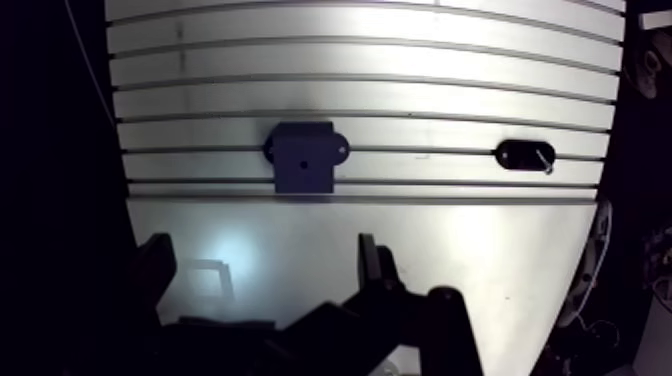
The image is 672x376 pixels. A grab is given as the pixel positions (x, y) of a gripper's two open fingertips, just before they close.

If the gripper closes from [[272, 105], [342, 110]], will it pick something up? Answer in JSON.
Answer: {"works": false, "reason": "misses"}

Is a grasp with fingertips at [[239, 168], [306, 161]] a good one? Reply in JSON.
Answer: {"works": false, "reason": "finger_hits_object"}

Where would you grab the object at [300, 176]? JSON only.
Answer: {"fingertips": [[270, 157], [340, 156]]}

